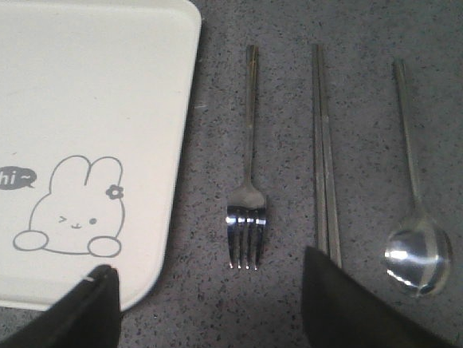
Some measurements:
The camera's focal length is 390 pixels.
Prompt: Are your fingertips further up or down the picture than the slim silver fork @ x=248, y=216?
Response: down

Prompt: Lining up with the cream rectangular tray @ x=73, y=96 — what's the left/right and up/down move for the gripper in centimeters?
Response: left 10.5 cm / up 2.7 cm

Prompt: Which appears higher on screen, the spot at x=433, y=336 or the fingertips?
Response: the fingertips

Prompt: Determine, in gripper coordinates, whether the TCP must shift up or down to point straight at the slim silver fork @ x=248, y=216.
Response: down

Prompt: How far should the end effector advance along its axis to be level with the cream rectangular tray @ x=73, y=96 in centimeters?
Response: 20.6 cm

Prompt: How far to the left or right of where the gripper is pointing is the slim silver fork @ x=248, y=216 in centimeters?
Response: right 2.3 cm

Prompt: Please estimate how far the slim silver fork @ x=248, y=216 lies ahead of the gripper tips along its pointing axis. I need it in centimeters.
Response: 12.3 cm

